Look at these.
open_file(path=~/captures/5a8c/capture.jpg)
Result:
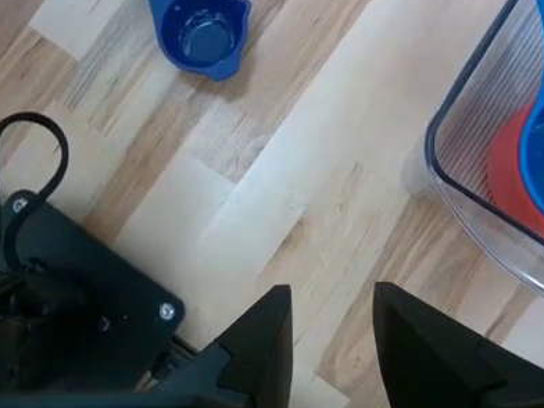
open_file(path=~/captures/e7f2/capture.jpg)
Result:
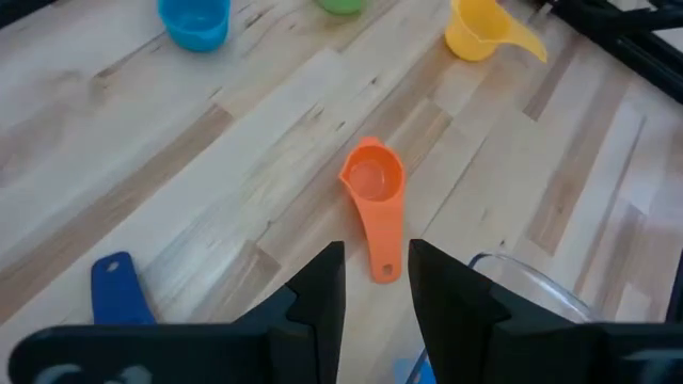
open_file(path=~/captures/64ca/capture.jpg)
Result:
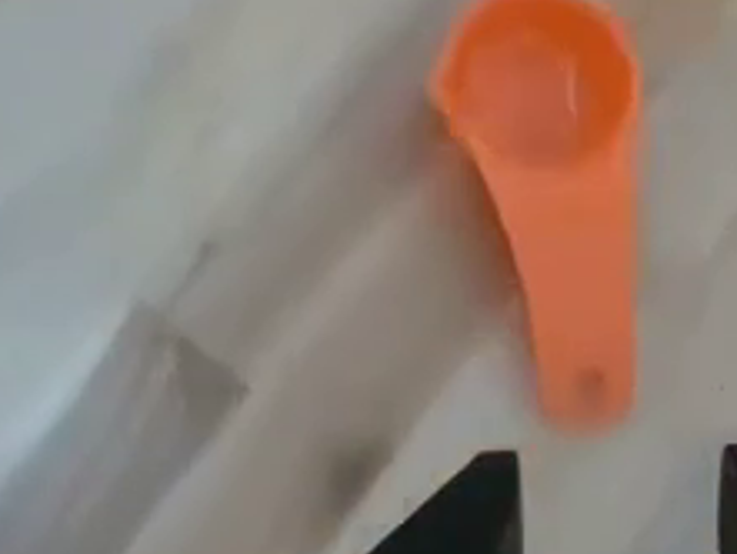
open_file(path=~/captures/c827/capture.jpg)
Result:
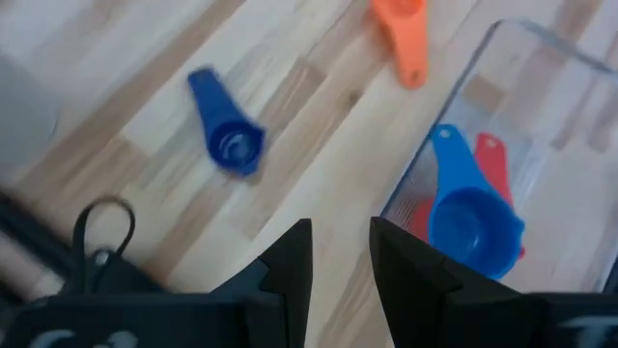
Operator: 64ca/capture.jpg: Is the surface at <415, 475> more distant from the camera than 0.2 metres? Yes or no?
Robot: Yes.
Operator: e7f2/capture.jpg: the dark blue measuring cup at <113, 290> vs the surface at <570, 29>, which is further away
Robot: surface at <570, 29>
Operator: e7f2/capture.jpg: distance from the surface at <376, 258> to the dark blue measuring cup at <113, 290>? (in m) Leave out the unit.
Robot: 0.215
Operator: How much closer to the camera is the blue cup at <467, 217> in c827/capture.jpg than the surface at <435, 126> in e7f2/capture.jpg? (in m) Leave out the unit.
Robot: 0.097
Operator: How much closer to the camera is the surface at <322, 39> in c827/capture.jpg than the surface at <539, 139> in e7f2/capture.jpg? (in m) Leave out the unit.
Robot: 0.074
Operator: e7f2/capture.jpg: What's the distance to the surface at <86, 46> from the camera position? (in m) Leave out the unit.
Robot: 0.344
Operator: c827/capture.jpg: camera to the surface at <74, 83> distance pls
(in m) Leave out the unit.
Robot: 0.320
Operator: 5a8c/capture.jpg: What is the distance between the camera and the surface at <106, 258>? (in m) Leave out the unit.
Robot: 0.262
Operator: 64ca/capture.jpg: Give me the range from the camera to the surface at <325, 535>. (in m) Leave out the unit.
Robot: 0.300
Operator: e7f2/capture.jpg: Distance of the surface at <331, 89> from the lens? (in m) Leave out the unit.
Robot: 0.391
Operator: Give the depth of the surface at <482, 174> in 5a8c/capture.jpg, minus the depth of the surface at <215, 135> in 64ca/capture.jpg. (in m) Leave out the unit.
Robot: -0.055
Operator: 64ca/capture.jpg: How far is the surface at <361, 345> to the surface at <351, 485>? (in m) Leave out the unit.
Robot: 0.040
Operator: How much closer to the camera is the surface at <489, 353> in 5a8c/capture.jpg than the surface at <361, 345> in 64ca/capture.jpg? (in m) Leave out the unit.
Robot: 0.250
